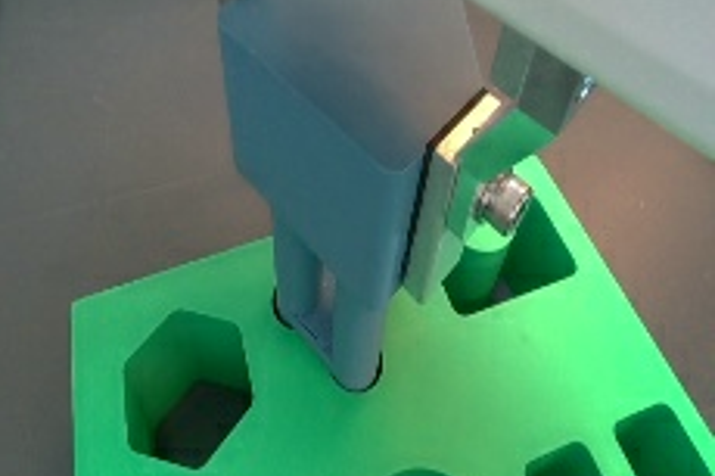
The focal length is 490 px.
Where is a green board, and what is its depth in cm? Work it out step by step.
Pixel: (542, 437)
Edge pixels: (76, 416), (697, 416)
Size in the image = 697 - 76 = 621 px
Physical size ~ 23.8 cm
Depth = focal length * physical size / size in the image = 490 * 23.8 / 621 = 18.8 cm
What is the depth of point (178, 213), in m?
0.295
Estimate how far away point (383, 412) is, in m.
0.186
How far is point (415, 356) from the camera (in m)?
0.197
